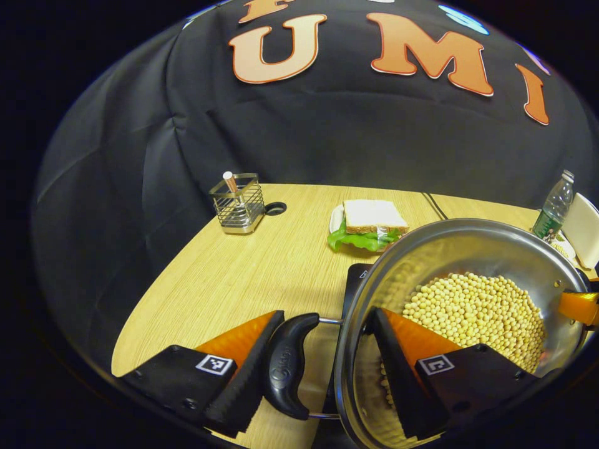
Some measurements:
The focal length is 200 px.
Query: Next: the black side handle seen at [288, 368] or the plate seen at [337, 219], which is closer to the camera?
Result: The black side handle.
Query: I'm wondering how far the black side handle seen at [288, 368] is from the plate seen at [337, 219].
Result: Approximately 33.7cm.
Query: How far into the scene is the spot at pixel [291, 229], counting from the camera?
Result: Approximately 40.2cm.
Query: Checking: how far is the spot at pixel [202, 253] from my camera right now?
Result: Approximately 36.7cm.
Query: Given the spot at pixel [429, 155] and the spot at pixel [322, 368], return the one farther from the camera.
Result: The spot at pixel [429, 155].
